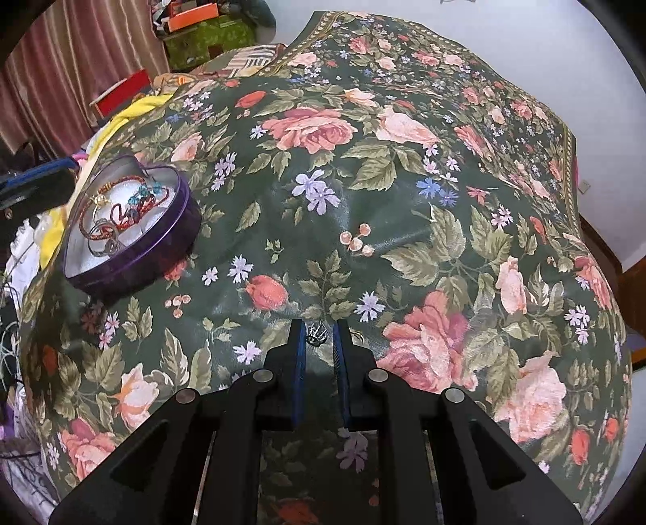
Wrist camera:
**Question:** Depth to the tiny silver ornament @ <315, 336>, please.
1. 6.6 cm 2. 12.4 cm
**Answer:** 2. 12.4 cm

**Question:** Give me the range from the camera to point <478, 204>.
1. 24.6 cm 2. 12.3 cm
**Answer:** 2. 12.3 cm

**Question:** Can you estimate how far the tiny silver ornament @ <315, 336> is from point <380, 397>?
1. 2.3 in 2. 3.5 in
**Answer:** 1. 2.3 in

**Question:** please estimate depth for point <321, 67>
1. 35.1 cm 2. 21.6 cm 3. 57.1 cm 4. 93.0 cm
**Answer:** 1. 35.1 cm

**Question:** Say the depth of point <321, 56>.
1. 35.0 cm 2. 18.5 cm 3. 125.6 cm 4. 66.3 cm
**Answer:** 1. 35.0 cm

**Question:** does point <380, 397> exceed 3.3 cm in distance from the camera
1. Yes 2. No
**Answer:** 1. Yes

